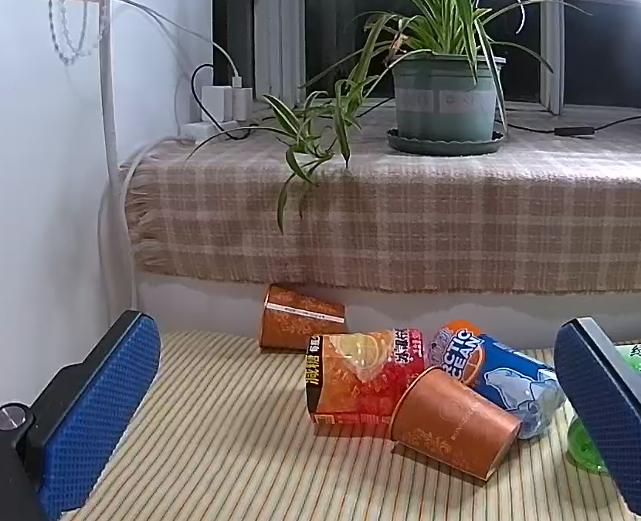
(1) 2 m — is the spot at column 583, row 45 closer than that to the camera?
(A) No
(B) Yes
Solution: (B) Yes
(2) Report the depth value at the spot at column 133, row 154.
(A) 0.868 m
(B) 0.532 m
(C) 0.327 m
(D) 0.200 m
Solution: (B) 0.532 m
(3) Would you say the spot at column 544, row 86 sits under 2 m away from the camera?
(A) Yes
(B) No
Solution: (A) Yes
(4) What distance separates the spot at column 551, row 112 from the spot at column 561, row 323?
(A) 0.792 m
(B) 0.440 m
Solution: (A) 0.792 m
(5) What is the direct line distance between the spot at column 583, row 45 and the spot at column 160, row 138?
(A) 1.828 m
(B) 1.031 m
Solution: (B) 1.031 m
